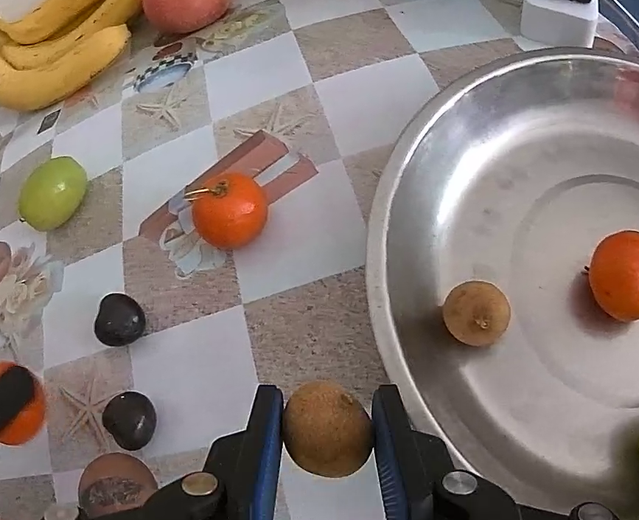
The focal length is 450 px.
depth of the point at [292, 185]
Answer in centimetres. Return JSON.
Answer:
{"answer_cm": 23.2}
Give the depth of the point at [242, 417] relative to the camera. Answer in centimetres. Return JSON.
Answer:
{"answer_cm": 18.9}
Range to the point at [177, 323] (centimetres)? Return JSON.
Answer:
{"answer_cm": 21.5}
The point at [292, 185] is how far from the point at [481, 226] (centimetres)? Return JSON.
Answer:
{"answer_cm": 9.7}
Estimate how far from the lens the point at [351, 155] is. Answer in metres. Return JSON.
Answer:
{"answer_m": 0.232}
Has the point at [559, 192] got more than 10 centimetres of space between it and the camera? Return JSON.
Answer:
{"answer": true}
